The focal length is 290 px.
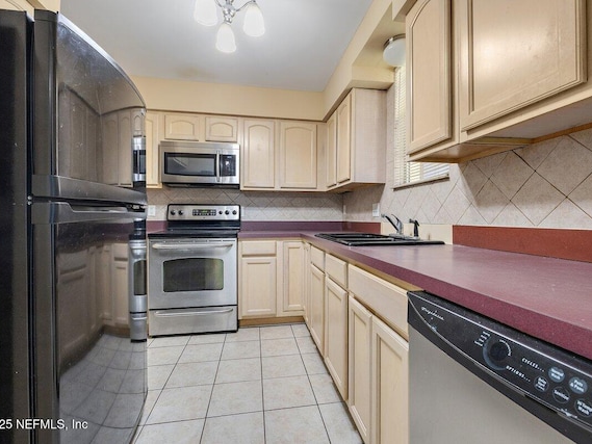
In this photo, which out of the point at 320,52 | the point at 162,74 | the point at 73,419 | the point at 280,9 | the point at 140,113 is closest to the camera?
the point at 73,419

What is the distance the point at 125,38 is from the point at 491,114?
8.22 feet

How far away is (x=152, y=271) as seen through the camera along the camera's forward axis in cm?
244

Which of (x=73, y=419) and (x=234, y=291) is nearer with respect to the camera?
(x=73, y=419)

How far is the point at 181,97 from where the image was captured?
9.24 feet

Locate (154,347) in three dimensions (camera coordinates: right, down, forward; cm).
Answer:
(-111, 99, 229)

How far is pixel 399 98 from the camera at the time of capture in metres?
2.08

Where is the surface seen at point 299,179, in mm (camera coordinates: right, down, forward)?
(40, -453, 3022)

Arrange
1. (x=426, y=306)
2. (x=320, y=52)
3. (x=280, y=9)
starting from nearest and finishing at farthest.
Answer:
(x=426, y=306) < (x=280, y=9) < (x=320, y=52)

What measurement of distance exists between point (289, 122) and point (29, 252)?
2.59 meters

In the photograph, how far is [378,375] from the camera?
3.46 ft

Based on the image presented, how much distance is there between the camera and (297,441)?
1.31 m

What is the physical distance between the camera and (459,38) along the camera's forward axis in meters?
1.01

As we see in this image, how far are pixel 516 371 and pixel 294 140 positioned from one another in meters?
2.82

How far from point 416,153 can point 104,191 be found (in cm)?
129

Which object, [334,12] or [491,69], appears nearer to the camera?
[491,69]

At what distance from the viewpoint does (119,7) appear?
6.04 ft

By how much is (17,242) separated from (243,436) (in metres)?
1.22

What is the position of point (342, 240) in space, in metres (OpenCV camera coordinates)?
(0.28, 0.11, 1.65)

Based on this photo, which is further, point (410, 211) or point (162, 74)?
point (162, 74)

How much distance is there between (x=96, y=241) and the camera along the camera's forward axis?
989 millimetres

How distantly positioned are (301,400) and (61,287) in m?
1.32

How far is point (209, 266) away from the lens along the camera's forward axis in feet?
8.30
